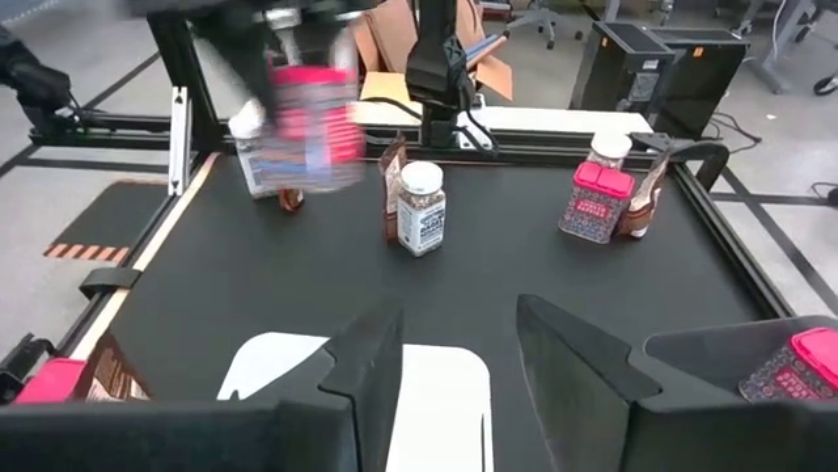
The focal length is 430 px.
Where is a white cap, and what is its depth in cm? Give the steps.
Position in the image: (420, 172)
Opposite edges: (402, 178), (441, 178)
Size in the image = 441 - 402 = 39 px
True size ~ 4.2 cm
Distance = focal length * true size / size in the image = 430 * 4.2 / 39 = 46.3 cm
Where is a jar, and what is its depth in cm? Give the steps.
Position in the image: (420, 216)
Opposite edges: (417, 256), (425, 162)
Size in the image = sqrt((425 - 417)**2 + (256 - 162)**2) = 94 px
True size ~ 11.2 cm
Distance = focal length * true size / size in the image = 430 * 11.2 / 94 = 51.2 cm
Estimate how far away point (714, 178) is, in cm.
67.6
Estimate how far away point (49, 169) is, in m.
2.012
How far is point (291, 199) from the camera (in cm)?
56.1
